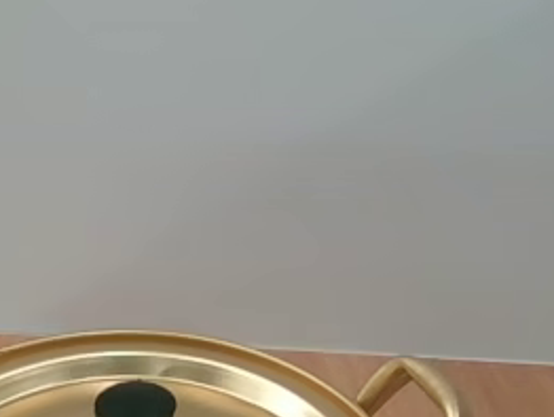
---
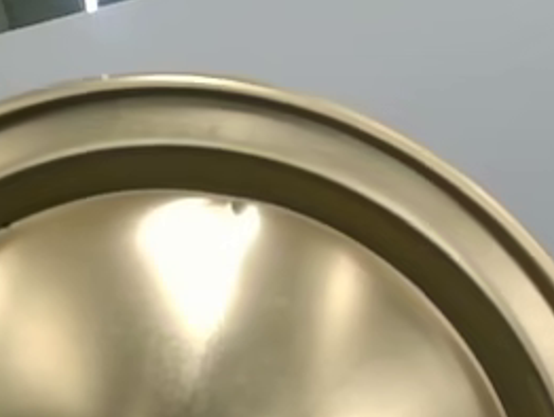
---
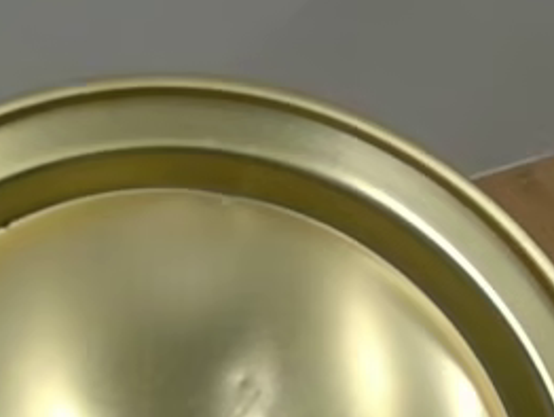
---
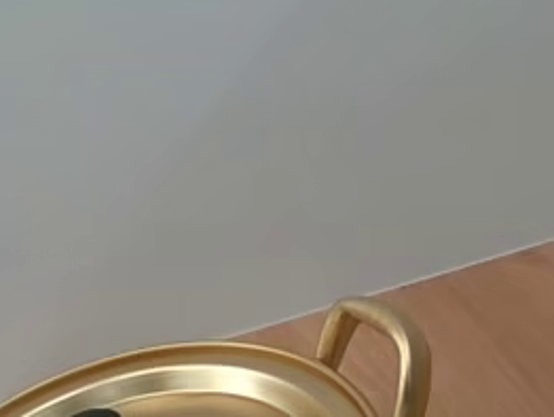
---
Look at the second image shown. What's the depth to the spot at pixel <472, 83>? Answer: ~449 mm
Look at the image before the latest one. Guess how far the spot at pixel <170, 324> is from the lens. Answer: ~163 mm
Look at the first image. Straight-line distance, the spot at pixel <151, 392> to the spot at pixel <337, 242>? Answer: ~211 mm
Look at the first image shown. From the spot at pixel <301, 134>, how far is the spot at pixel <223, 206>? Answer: ~53 mm
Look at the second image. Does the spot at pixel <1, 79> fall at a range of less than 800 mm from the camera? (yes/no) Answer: Yes
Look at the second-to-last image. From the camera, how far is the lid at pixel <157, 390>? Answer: ~159 mm
